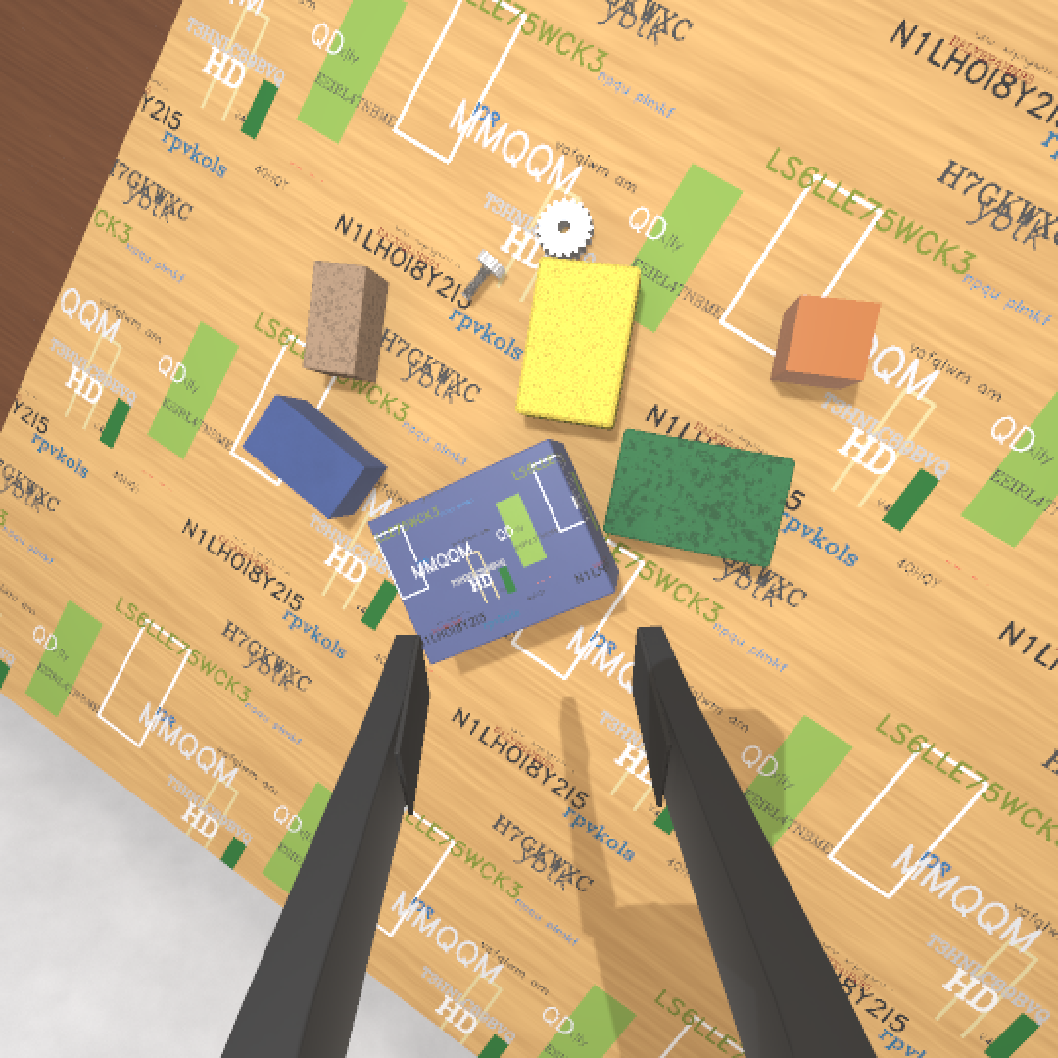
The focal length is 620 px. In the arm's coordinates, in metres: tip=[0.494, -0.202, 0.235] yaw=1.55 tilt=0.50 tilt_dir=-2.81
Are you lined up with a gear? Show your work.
Gear: pixel (563, 220)
Spot straight below the gripper: (587, 557)
Offset right in the picture: about -0.015 m
Offset up in the picture: about 0.203 m
Picture right, in the arm's axes = (cos(yaw), sin(yaw)) = (cos(1.55), sin(1.55)) = (0.021, 1.000)
Picture up, in the arm's axes = (-sin(yaw), cos(yaw)) = (-1.000, 0.021)
Move = offset right * picture right + offset up * picture up = -0.015 * (0.021, 1.000) + 0.203 * (-1.000, 0.021) = (-0.203, -0.011) m
Goal = tip + move = (0.494, -0.202) + (-0.203, -0.011) = (0.291, -0.213) m
Length of the move = sqrt((-0.203)^2 + (-0.011)^2) = 0.203 m
Lined up (within 0.02 m)? 0.203 >= 0.02, so no
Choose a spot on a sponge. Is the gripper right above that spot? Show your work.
Sponge: pixel (698, 496)
Spot straight below the gripper: (587, 557)
Offset right in the picture: about 0.062 m
Offset up in the picture: about 0.031 m
Picture right, in the arm's axes = (cos(yaw), sin(yaw)) = (cos(1.55), sin(1.55)) = (0.021, 1.000)
Picture up, in the arm's axes = (-sin(yaw), cos(yaw)) = (-1.000, 0.021)
Move = offset right * picture right + offset up * picture up = 0.062 * (0.021, 1.000) + 0.031 * (-1.000, 0.021) = (-0.030, 0.063) m
Goal = tip + move = (0.494, -0.202) + (-0.030, 0.063) = (0.464, -0.139) m
Length of the move = sqrt((-0.030)^2 + 0.063^2) = 0.070 m
Lined up (within 0.02 m)? 0.070 >= 0.02, so no
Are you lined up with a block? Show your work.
Block: pixel (825, 341)
Spot straight below the gripper: (587, 557)
Offset right in the picture: about 0.130 m
Offset up in the picture: about 0.114 m
Picture right, in the arm's axes = (cos(yaw), sin(yaw)) = (cos(1.55), sin(1.55)) = (0.021, 1.000)
Picture up, in the arm's axes = (-sin(yaw), cos(yaw)) = (-1.000, 0.021)
Move = offset right * picture right + offset up * picture up = 0.130 * (0.021, 1.000) + 0.114 * (-1.000, 0.021) = (-0.111, 0.132) m
Goal = tip + move = (0.494, -0.202) + (-0.111, 0.132) = (0.383, -0.070) m
Length of the move = sqrt((-0.111)^2 + 0.132^2) = 0.172 m
Lined up (within 0.02 m)? 0.172 >= 0.02, so no
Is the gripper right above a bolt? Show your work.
Bolt: pixel (482, 273)
Spot straight below the gripper: (587, 557)
Offset right in the picture: about -0.068 m
Offset up in the picture: about 0.176 m
Picture right, in the arm's axes = (cos(yaw), sin(yaw)) = (cos(1.55), sin(1.55)) = (0.021, 1.000)
Picture up, in the arm's axes = (-sin(yaw), cos(yaw)) = (-1.000, 0.021)
Move = offset right * picture right + offset up * picture up = -0.068 * (0.021, 1.000) + 0.176 * (-1.000, 0.021) = (-0.177, -0.064) m
Goal = tip + move = (0.494, -0.202) + (-0.177, -0.064) = (0.317, -0.266) m
Length of the move = sqrt((-0.177)^2 + (-0.064)^2) = 0.188 m
Lined up (within 0.02 m)? 0.188 >= 0.02, so no
